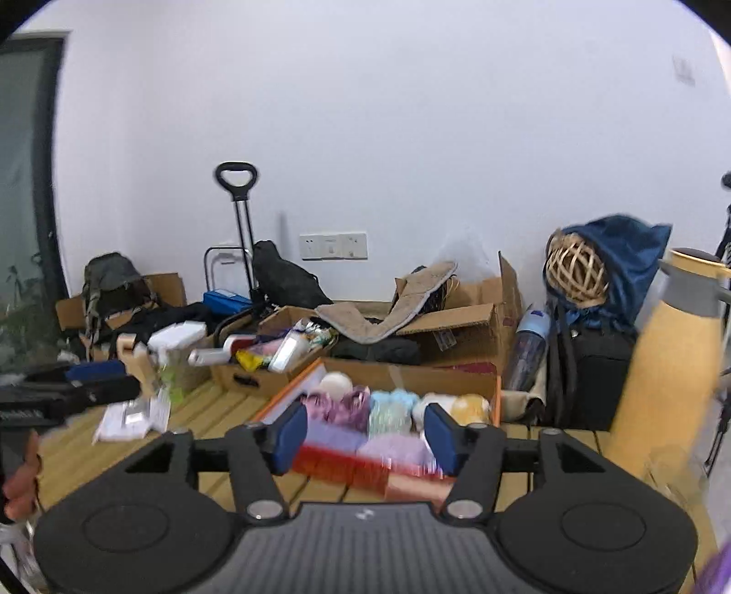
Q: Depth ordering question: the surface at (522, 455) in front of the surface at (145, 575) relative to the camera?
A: No.
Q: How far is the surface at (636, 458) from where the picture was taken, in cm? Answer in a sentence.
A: Measured from the camera, the surface at (636, 458) is 31.0 cm away.
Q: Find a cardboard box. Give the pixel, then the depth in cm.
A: (411, 373), 58.3 cm
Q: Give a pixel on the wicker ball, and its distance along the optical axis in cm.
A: (576, 270), 74.9 cm
